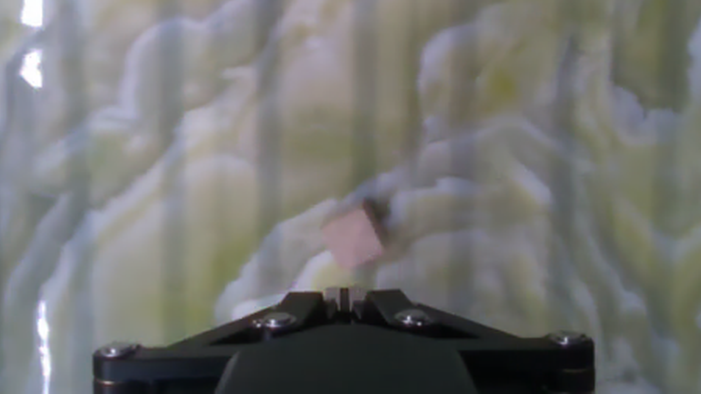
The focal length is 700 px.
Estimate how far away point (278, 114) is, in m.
0.287
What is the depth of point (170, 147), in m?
0.290
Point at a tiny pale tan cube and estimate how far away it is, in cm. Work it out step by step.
Pixel: (352, 232)
Endpoints: (342, 214), (368, 262)
Apparent size = sqrt((368 - 342)^2 + (262 - 214)^2) = 55 px
Real size: about 2.3 cm
Depth = focal length * real size / apparent size = 700 * 2.3 / 55 = 29.3 cm
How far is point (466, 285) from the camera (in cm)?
28.9
